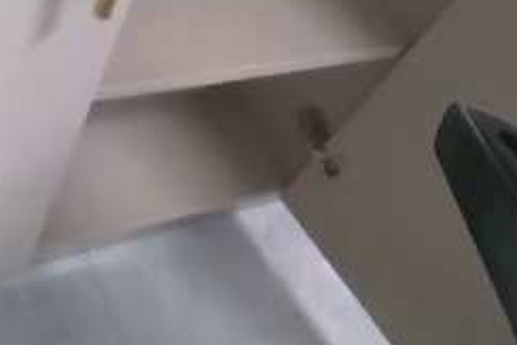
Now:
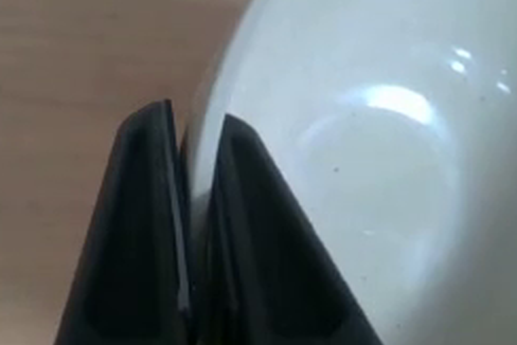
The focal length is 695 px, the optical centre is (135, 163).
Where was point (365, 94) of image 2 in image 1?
out of view
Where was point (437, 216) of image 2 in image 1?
out of view
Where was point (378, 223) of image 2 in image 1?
out of view
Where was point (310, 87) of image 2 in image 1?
out of view
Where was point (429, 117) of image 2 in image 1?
out of view
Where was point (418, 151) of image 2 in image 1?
out of view
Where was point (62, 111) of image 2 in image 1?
out of view
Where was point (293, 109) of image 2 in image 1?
out of view
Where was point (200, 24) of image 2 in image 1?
out of view
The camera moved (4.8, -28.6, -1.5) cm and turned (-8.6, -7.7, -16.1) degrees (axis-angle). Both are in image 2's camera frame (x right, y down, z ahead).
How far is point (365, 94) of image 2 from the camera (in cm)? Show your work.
Same point in image 1: out of view, so can't triangulate
Depth by eye ≈ 16.8 cm
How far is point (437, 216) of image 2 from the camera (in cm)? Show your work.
Same point in image 1: out of view, so can't triangulate
Depth by eye ≈ 17.8 cm
